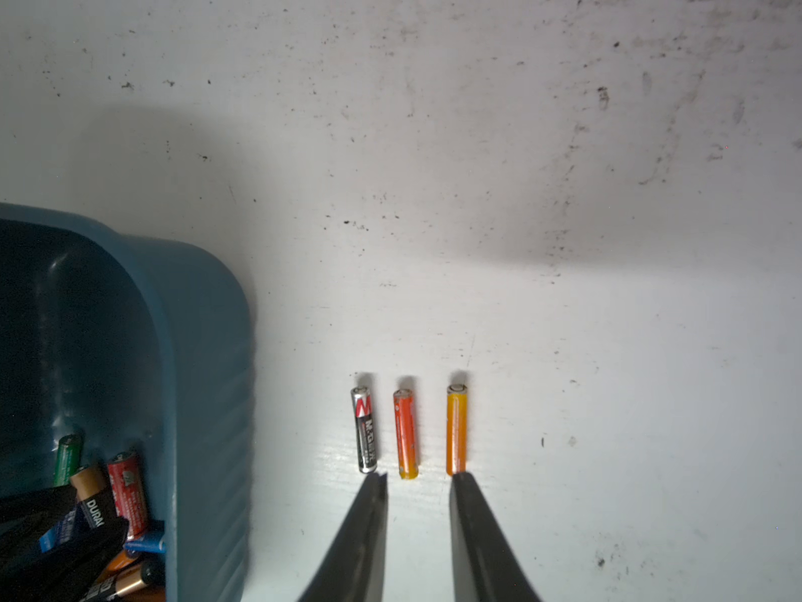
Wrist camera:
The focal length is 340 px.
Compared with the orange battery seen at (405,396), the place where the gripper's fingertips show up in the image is lower.
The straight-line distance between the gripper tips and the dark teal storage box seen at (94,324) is 22.3 centimetres.
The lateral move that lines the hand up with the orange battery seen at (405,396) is 0.3 centimetres left.
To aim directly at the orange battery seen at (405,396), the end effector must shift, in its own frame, down.
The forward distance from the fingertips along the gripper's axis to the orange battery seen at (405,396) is 7.0 centimetres.
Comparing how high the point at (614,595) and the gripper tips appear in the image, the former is lower.
